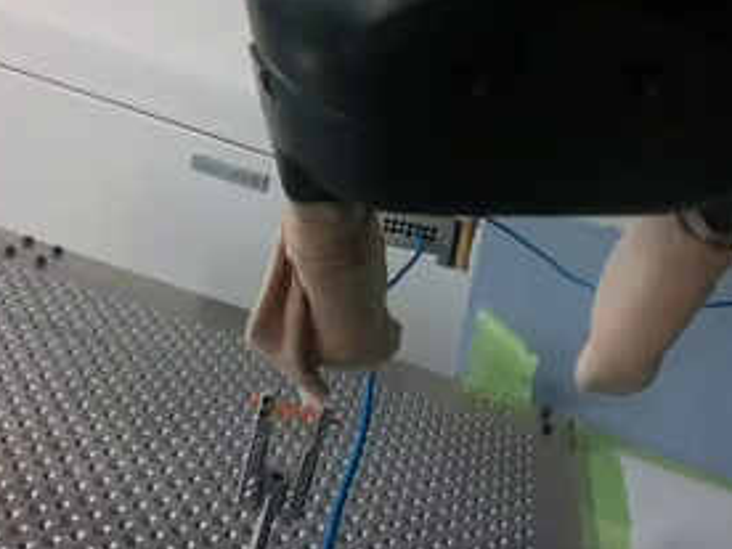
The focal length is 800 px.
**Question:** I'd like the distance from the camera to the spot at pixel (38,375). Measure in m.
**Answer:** 0.635 m

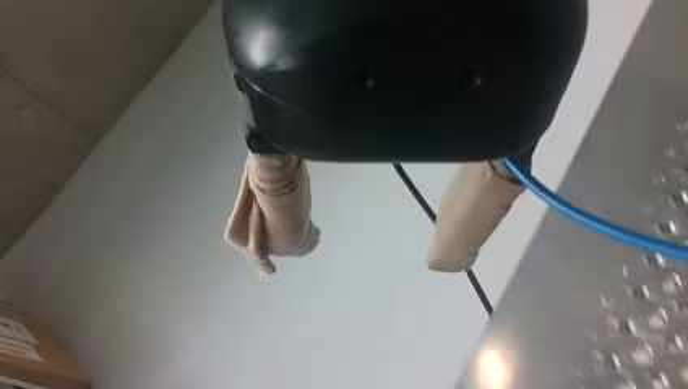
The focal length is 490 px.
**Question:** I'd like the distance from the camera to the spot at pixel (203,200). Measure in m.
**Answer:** 1.541 m

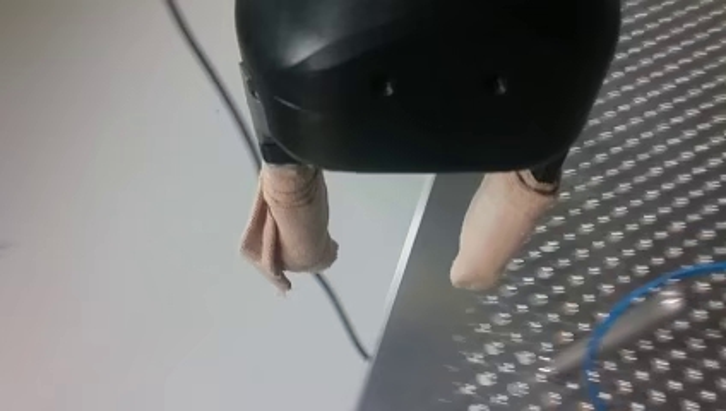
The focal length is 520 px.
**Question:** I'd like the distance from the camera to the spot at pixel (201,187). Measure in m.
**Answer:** 0.398 m

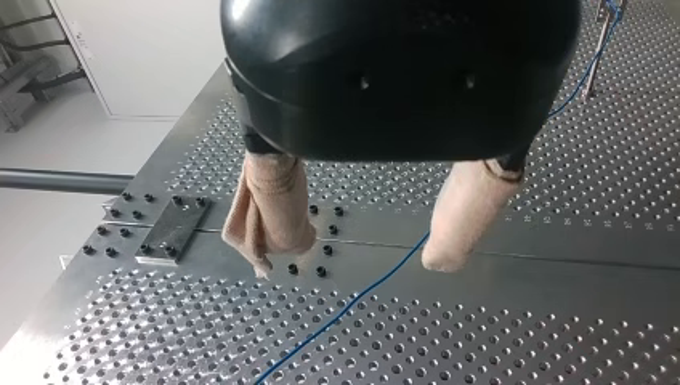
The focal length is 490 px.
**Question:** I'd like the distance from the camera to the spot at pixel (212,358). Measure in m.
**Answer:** 0.442 m

